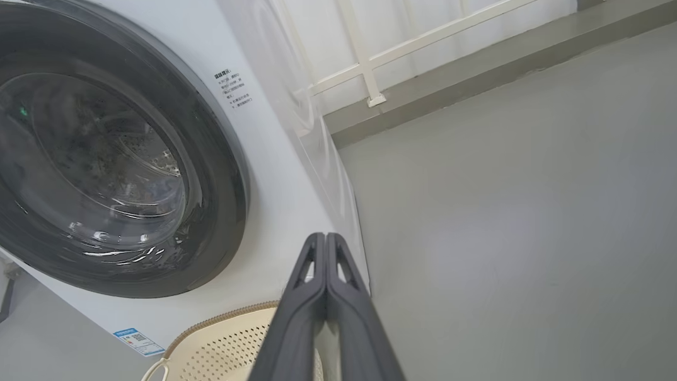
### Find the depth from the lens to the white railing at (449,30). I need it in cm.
107.1 cm

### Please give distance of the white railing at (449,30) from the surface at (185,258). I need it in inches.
42.5 in

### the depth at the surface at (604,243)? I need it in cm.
51.8 cm

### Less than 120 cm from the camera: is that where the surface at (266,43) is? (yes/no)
Yes

